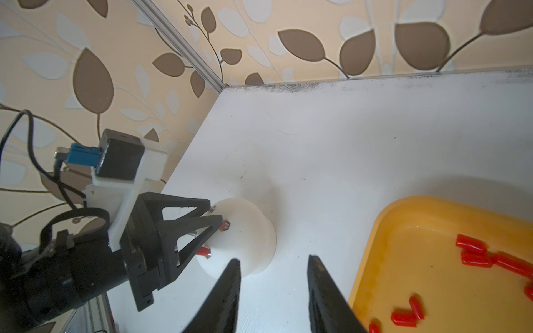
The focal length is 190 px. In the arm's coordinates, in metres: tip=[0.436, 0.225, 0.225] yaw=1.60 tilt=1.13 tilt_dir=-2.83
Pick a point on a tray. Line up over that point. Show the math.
Tray: pixel (372, 244)
Going straight down, the gripper lands at: (352, 287)
Offset right in the picture ~ 0.039 m
Offset up in the picture ~ 0.037 m
Picture right, in the arm's axes = (cos(yaw), sin(yaw)) = (cos(1.60), sin(1.60)) = (-0.029, 1.000)
Picture up, in the arm's axes = (-sin(yaw), cos(yaw)) = (-1.000, -0.029)
Move = offset right * picture right + offset up * picture up = 0.039 * (-0.029, 1.000) + 0.037 * (-1.000, -0.029) = (-0.038, 0.038) m
New position = tip + move = (0.436, 0.225) + (-0.038, 0.038) = (0.398, 0.263) m
Distance to move = sqrt((-0.038)**2 + 0.038**2) = 0.054 m
Already lined up (within 0.02 m)? 0.054 >= 0.02, so no
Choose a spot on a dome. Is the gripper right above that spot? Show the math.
Dome: pixel (248, 231)
Going straight down, the gripper lands at: (352, 287)
Offset right in the picture ~ -0.117 m
Offset up in the picture ~ 0.063 m
Picture right, in the arm's axes = (cos(yaw), sin(yaw)) = (cos(1.60), sin(1.60)) = (-0.029, 1.000)
Picture up, in the arm's axes = (-sin(yaw), cos(yaw)) = (-1.000, -0.029)
Move = offset right * picture right + offset up * picture up = -0.117 * (-0.029, 1.000) + 0.063 * (-1.000, -0.029) = (-0.060, -0.119) m
New position = tip + move = (0.436, 0.225) + (-0.060, -0.119) = (0.376, 0.106) m
Distance to move = sqrt((-0.060)**2 + (-0.119)**2) = 0.133 m
Lined up (within 0.02 m)? 0.133 >= 0.02, so no
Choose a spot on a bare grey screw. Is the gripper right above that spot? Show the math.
Bare grey screw: pixel (212, 208)
Going straight down, the gripper lands at: (352, 287)
Offset right in the picture ~ -0.164 m
Offset up in the picture ~ 0.093 m
Picture right, in the arm's axes = (cos(yaw), sin(yaw)) = (cos(1.60), sin(1.60)) = (-0.029, 1.000)
Picture up, in the arm's axes = (-sin(yaw), cos(yaw)) = (-1.000, -0.029)
Move = offset right * picture right + offset up * picture up = -0.164 * (-0.029, 1.000) + 0.093 * (-1.000, -0.029) = (-0.088, -0.167) m
New position = tip + move = (0.436, 0.225) + (-0.088, -0.167) = (0.348, 0.058) m
Distance to move = sqrt((-0.088)**2 + (-0.167)**2) = 0.189 m
Lined up (within 0.02 m)? 0.189 >= 0.02, so no
